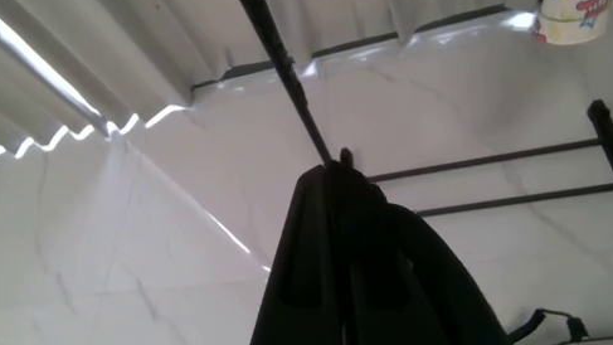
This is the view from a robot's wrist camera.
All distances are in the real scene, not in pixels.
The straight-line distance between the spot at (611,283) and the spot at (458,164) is 0.47 m.
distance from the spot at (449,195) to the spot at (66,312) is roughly 1.37 m
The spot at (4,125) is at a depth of 1.84 m.
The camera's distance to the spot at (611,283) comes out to 0.95 m.
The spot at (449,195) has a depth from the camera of 1.19 m.
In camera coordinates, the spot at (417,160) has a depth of 1.29 m.
